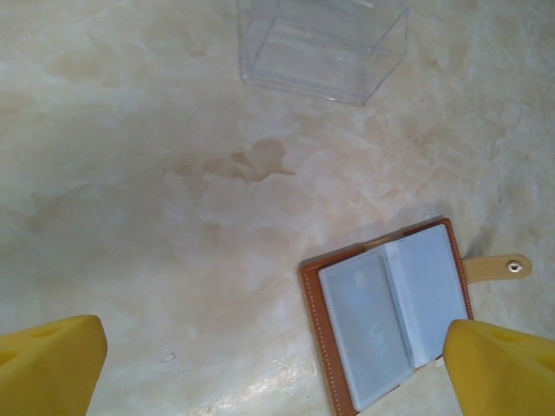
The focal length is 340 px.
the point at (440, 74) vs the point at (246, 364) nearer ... the point at (246, 364)
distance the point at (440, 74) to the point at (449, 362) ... 0.314 m
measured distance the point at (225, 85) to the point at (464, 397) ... 0.199 m
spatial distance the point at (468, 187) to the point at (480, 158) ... 0.041 m
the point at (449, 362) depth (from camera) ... 0.092 m
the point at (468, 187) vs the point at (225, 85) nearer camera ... the point at (225, 85)
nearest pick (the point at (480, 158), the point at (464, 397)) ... the point at (464, 397)
